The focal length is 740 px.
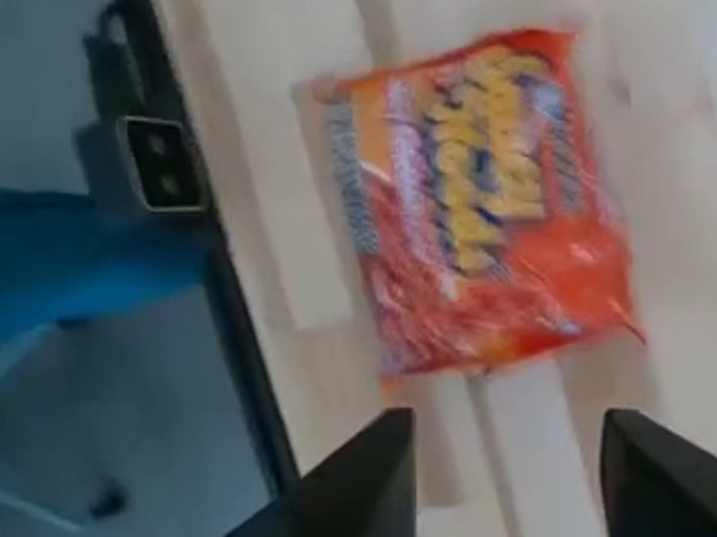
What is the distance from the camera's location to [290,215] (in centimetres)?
36.9

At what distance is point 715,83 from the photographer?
288 mm

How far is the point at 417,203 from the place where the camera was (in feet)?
0.962

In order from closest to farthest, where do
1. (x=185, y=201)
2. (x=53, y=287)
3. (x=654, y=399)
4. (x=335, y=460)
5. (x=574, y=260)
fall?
(x=335, y=460) → (x=574, y=260) → (x=654, y=399) → (x=185, y=201) → (x=53, y=287)

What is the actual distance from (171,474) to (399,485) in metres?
1.526

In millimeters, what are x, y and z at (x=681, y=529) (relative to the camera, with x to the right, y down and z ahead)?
(34, 27, 73)

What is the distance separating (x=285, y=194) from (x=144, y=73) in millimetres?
92

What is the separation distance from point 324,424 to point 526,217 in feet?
0.523

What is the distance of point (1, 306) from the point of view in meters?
0.834

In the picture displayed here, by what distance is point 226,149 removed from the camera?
38.0cm

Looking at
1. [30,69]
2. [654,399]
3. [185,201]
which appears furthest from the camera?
[30,69]

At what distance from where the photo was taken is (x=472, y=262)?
28.4cm

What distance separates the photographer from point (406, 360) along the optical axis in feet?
1.008

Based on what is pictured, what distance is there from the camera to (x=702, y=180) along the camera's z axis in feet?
0.963

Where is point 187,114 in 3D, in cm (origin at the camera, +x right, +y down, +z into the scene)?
(-8.2, -7.5, 38.3)

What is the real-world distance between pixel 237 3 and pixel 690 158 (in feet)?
0.725

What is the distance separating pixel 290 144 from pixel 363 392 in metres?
0.124

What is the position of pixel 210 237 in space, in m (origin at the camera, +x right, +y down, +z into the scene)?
(-0.072, -0.015, 0.384)

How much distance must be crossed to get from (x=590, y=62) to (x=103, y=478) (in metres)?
1.516

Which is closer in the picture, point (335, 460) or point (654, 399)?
point (335, 460)

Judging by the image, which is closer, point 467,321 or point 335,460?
point 335,460

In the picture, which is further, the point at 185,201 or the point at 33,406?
the point at 33,406

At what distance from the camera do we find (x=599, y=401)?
318 millimetres
